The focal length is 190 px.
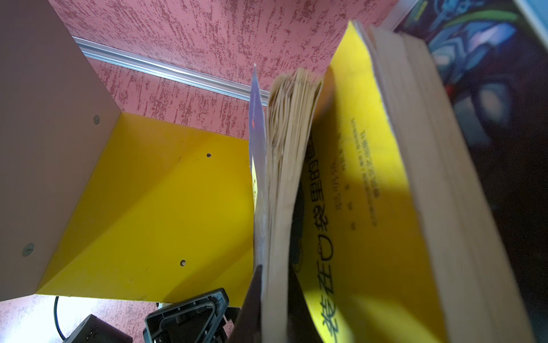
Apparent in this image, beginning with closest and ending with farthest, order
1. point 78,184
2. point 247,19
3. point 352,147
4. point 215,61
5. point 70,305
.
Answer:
point 352,147 → point 78,184 → point 247,19 → point 215,61 → point 70,305

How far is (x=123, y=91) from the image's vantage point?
1.900 ft

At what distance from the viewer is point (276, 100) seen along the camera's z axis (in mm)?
94

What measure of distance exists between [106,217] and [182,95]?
489 millimetres

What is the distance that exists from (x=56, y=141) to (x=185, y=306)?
0.617 feet

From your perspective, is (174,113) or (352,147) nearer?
(352,147)

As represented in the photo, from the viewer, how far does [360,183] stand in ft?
0.27

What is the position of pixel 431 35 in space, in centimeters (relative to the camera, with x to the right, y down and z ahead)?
(8.2, -6.2, 9.7)

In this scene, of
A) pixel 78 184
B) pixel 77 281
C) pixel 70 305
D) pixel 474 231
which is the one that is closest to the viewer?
pixel 474 231

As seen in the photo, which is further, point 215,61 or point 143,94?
point 143,94

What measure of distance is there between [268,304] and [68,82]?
244 mm

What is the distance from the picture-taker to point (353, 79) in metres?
0.09

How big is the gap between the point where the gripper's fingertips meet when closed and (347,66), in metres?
0.10

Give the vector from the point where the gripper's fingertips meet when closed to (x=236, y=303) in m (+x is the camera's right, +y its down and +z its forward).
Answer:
(-0.036, 0.091, 0.118)

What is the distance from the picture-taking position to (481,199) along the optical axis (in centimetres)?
6.6

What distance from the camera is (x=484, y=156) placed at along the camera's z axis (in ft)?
0.23

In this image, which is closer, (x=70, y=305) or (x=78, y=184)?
(x=78, y=184)

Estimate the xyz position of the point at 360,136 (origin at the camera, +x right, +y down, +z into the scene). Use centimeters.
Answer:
(3.9, -1.2, 8.3)

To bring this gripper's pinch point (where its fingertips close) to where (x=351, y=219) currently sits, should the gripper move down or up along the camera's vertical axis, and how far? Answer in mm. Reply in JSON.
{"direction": "up", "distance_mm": 29}

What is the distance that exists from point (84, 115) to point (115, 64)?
517 mm

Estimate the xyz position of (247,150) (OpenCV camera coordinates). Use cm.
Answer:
(-3.5, -2.3, 28.7)

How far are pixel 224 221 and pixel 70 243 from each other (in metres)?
0.15

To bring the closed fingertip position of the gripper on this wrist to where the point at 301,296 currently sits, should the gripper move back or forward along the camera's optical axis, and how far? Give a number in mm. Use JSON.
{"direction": "back", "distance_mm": 23}

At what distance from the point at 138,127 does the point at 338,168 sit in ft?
0.90

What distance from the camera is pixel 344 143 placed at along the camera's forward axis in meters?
0.09

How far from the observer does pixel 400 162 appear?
6.4 centimetres

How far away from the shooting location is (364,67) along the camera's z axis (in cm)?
8.2
